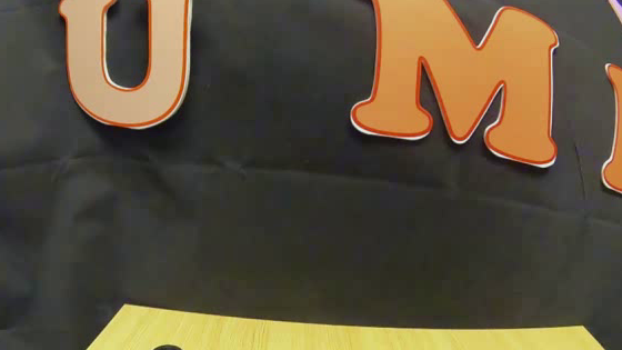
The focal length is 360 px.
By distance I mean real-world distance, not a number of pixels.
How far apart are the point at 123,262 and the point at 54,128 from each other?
0.996ft

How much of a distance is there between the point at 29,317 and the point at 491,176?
3.094ft

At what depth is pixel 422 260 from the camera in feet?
1.838

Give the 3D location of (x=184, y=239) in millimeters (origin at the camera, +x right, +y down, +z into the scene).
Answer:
(-203, 116, 540)

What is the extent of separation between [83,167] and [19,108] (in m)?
0.171

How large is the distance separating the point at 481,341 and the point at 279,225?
0.501m

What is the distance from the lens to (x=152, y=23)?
16.31 inches

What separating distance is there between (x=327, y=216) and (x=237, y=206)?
5.28 inches

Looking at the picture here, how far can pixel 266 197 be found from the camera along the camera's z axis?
0.511m

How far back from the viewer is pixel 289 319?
60.8cm

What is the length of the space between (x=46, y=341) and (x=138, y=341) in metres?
0.298

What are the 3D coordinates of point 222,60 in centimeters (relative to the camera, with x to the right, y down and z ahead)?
(-10.3, -17.6, 44.3)

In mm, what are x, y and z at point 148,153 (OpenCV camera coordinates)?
(-235, -43, 488)

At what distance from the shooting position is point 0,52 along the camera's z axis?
398 mm

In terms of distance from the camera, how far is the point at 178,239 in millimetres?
540

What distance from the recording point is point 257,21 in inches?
16.69

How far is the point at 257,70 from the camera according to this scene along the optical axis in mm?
448

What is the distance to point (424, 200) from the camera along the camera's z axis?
20.56 inches
